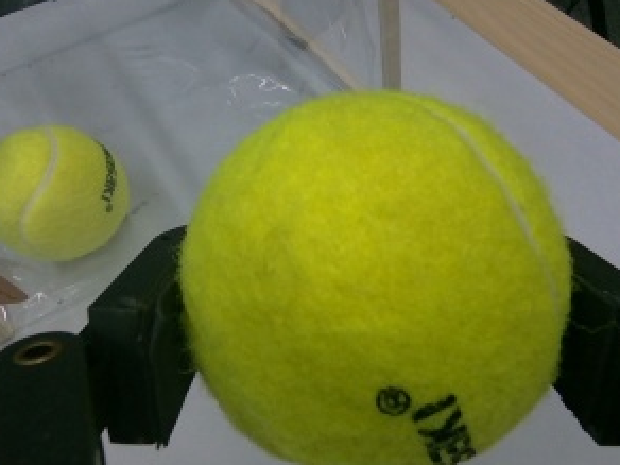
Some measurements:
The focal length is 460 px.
> please estimate depth for the spot at (124,393)
[A] 2.8 inches [B] 1.7 inches
A
> How far is the spot at (98,357) located from the spot at (124,393)?
0.3 inches.
> Estimate the true distance between the spot at (402,432) and the spot at (368,417).
0.2 inches.
> is the spot at (37,359) closer than 1 inch to the camera
[A] Yes [B] No
B
